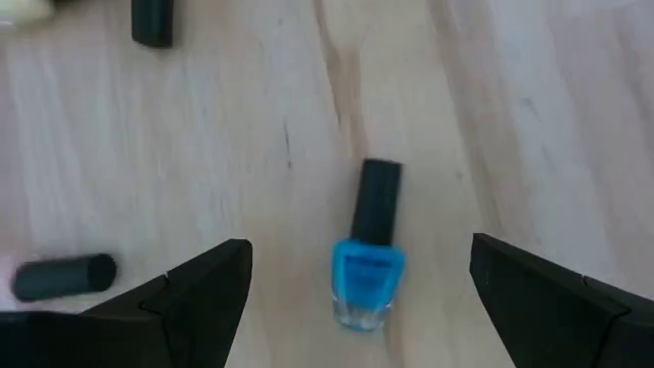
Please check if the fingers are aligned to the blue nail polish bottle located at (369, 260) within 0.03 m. yes
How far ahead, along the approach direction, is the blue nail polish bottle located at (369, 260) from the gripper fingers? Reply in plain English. 0.008 m in the pointing direction.
